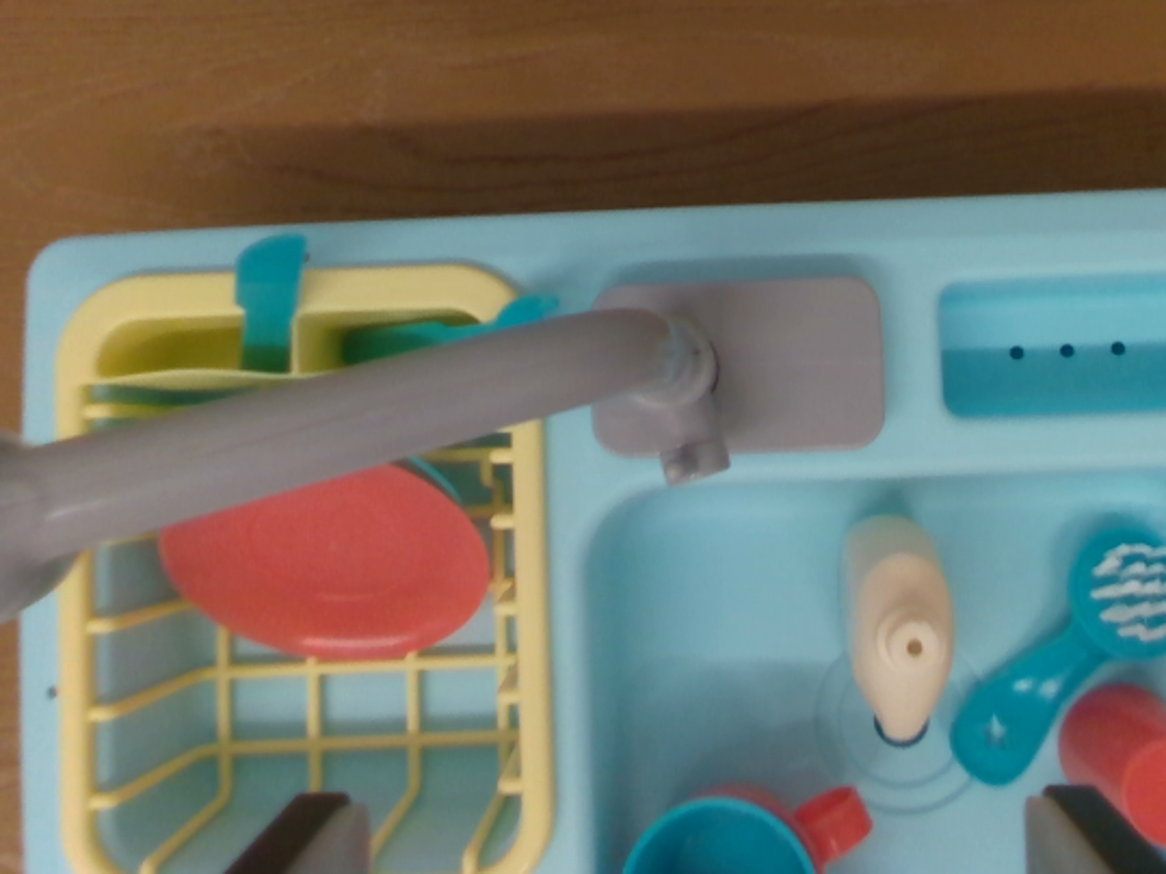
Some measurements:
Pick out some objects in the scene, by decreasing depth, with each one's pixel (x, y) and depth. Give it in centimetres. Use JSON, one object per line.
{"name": "yellow dish rack", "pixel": [182, 736], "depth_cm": 43.2}
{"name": "red toy plate", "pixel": [375, 561], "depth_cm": 41.9}
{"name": "teal plastic utensil", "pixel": [366, 342], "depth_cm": 41.6}
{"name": "blue and red mug", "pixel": [732, 829], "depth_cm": 41.2}
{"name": "white soap bottle", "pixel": [898, 600], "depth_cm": 36.0}
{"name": "teal plastic utensil", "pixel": [269, 271], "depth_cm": 35.6}

